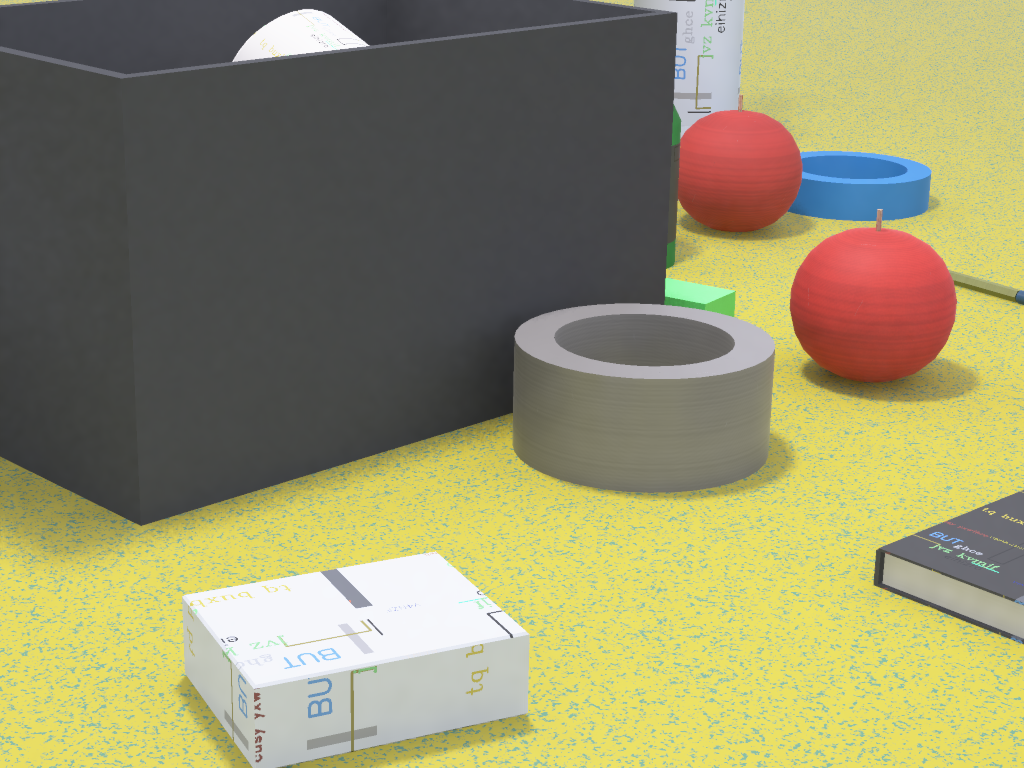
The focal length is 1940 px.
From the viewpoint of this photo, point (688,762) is 0.57 m away.
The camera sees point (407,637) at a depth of 0.58 m.
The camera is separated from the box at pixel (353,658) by 0.57 m.
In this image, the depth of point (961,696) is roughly 0.61 m.
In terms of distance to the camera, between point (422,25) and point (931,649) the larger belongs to point (422,25).
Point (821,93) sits 1.70 m from the camera.
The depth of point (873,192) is 1.23 m.
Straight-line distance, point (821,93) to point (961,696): 1.15 m.
